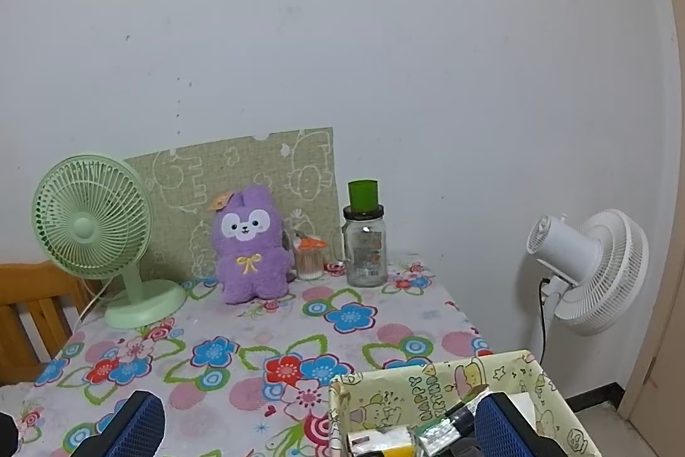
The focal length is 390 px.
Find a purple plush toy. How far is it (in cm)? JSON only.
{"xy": [253, 262], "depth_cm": 68.6}
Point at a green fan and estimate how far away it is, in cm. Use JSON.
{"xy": [92, 217], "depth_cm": 52.4}
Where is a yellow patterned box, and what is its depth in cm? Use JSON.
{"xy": [407, 396], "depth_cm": 34.3}
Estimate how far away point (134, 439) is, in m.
0.090
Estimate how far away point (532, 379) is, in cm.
31.4
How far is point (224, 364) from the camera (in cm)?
54.0
